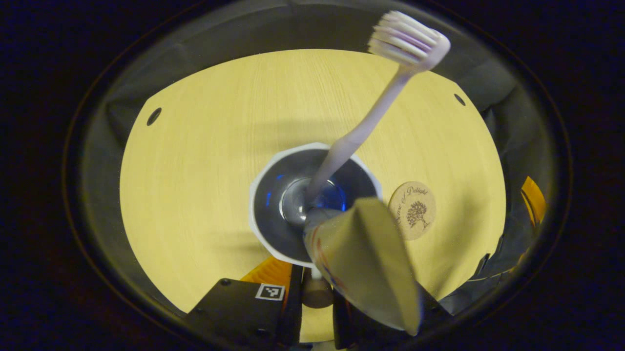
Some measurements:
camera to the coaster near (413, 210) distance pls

Approximately 19.7 centimetres.

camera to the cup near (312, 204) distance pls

Approximately 15.0 centimetres.

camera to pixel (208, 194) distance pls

Approximately 18.5 centimetres.

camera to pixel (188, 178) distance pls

Approximately 18.8 centimetres.

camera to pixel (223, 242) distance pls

Approximately 17.1 centimetres.

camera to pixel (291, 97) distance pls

Approximately 22.9 centimetres.

